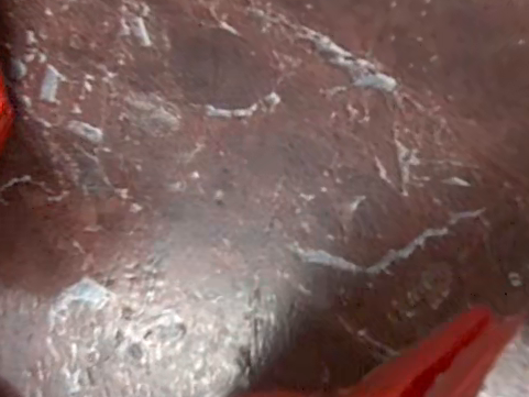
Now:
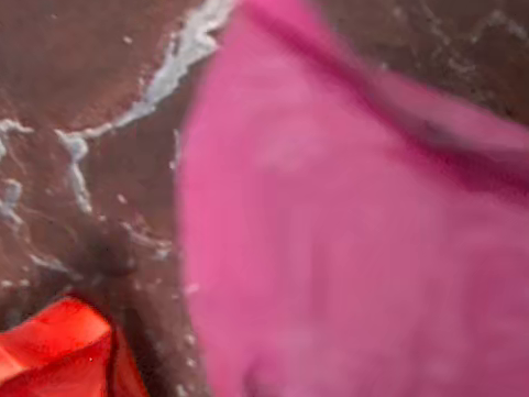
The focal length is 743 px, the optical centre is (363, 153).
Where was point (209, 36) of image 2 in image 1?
out of view
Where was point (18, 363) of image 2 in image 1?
out of view
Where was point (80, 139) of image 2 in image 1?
out of view
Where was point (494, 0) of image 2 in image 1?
out of view
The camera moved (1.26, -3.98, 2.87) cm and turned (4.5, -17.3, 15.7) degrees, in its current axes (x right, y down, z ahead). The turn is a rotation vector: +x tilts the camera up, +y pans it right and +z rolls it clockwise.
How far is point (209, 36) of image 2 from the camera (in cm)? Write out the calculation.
In image 1: out of view, so can't triangulate
Depth ~ 12.7 cm
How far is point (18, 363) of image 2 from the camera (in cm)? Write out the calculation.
In image 1: out of view, so can't triangulate
Depth ~ 14.9 cm
